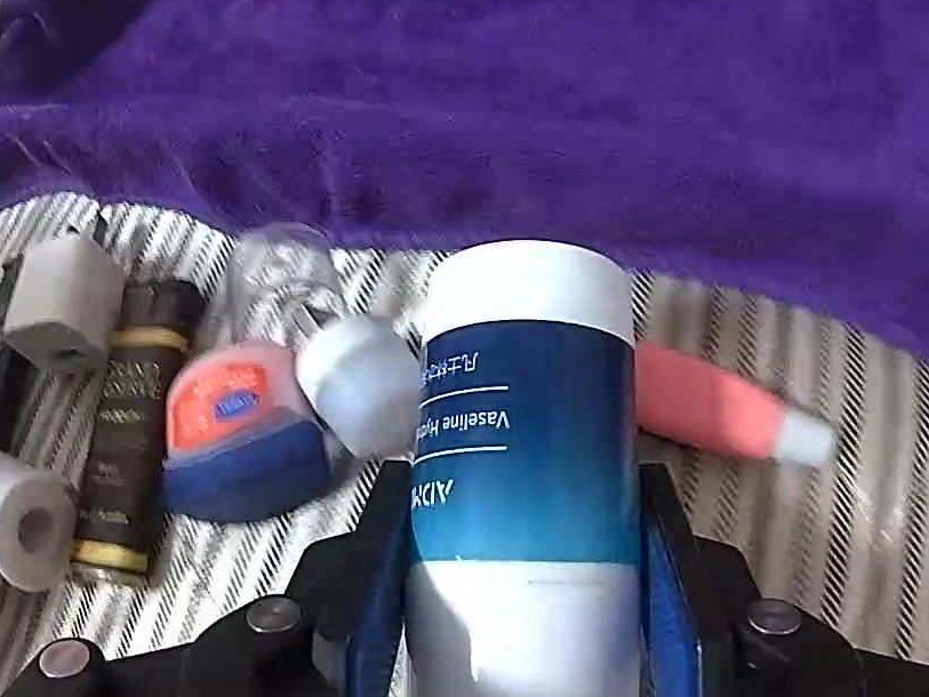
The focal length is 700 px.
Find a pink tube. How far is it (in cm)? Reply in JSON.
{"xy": [690, 401], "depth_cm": 12.9}
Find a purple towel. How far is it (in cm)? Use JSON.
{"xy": [653, 24], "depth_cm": 19.2}
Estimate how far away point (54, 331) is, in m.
0.15
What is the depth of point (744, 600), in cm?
7.8
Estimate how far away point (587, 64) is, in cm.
18.7
